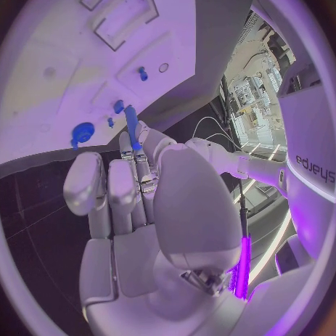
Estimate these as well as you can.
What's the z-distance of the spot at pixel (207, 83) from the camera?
About 32.5 cm
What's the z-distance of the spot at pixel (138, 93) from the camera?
About 20.6 cm
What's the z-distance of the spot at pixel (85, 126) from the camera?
About 17.6 cm
